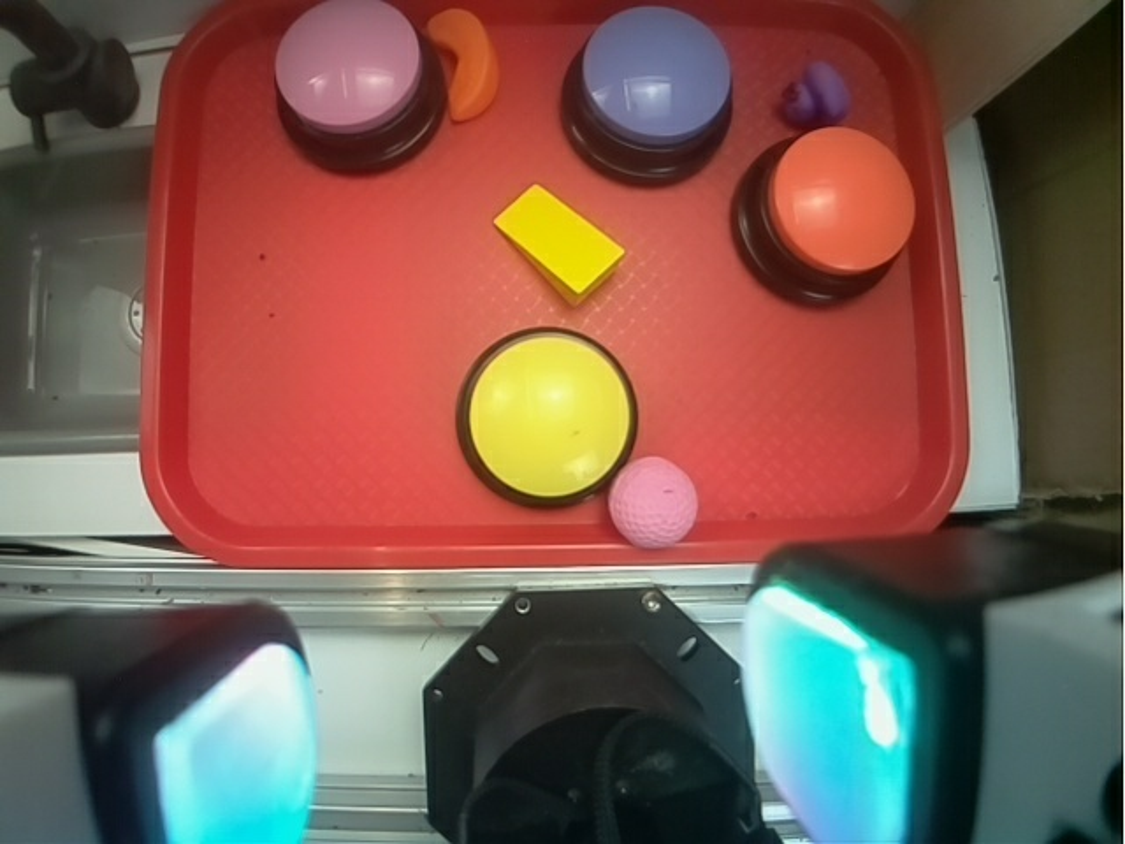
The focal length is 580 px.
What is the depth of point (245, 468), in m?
0.289
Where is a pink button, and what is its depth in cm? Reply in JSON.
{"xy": [347, 67], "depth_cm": 26.3}
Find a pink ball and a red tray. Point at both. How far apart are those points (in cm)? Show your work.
Pink ball: pixel (654, 500), depth ≈ 25.9 cm
Red tray: pixel (315, 352), depth ≈ 29.1 cm
Difference in the image plane ≈ 17.9 cm
Depth difference = 29.1 - 25.9 = 3.2 cm
Distance = sqrt(difference in the image plane^2 + depth difference^2) = sqrt(17.9^2 + 3.2^2) = 18.2 cm
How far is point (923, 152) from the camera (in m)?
0.283
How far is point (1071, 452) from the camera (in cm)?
27.4
